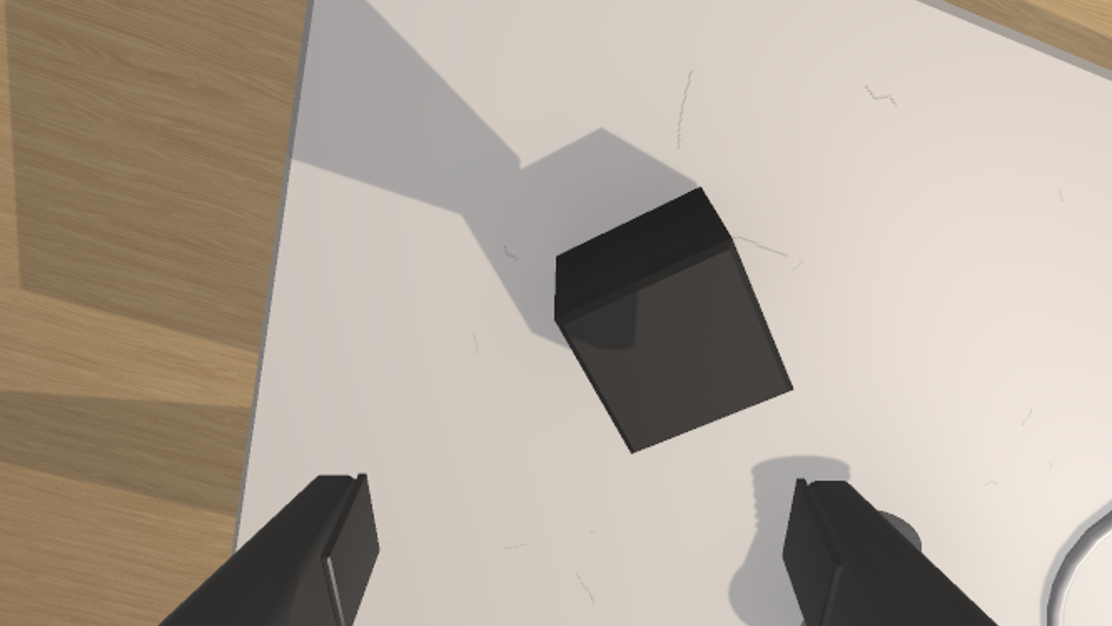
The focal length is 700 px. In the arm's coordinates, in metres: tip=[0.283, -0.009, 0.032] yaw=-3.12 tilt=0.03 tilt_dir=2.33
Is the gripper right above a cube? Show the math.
Cube: pixel (667, 323)
Spot straight below the gripper: (574, 301)
Gap right in the picture ≈ 0.018 m
Gap up in the picture ≈ 0.013 m (measured parallel to the ground, though from here the point appears below the landing spot)
Picture right, in the arm's axes = (cos(yaw), sin(yaw)) = (cos(-3.12), sin(-3.12)) = (-1.000, -0.022)
Picture up, in the arm's axes = (-sin(yaw), cos(yaw)) = (0.022, -1.000)
Move = gap right × picture right + gap up × picture up = 0.018 × (-1.000, -0.022) + 0.013 × (0.022, -1.000) = (-0.018, -0.013) m
New position = tip + move = (0.283, -0.009) + (-0.018, -0.013) = (0.265, -0.022) m
Length of the move = √((-0.018)² + (-0.013)²) = 0.022 m
Lined up (within 0.02 m)? 0.022 ≥ 0.02, so no
